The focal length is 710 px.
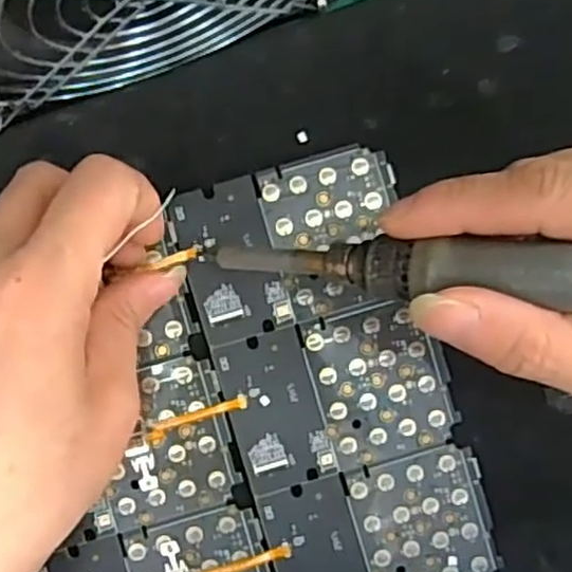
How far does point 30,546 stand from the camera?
0.605 feet

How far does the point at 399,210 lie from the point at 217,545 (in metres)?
0.14

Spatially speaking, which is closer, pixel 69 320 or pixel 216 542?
pixel 69 320

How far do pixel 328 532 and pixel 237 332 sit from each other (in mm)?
79

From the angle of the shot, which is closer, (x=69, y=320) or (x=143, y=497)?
(x=69, y=320)

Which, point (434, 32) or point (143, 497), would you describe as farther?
point (434, 32)

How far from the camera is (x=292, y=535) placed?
25.4cm

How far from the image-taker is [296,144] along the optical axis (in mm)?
263

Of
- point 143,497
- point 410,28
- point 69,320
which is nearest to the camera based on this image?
point 69,320

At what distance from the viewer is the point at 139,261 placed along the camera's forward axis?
0.808ft

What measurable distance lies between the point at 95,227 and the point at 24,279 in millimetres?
24

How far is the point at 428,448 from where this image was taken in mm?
260

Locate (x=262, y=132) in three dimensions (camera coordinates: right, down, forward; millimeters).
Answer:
(-9, -55, 262)

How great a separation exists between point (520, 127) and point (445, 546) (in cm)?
15.6

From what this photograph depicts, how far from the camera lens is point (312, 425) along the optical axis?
0.26 m

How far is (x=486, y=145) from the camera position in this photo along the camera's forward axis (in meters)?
0.27

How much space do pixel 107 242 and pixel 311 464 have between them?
114 millimetres

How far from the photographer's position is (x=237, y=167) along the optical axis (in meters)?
0.26

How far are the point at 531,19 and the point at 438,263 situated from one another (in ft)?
0.42

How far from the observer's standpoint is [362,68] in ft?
0.89

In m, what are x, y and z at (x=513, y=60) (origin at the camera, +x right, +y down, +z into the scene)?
(0.083, -0.082, 0.274)

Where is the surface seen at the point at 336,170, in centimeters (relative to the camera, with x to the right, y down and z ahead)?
(1.8, -4.1, 26.1)

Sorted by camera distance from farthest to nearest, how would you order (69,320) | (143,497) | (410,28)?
(410,28) > (143,497) > (69,320)
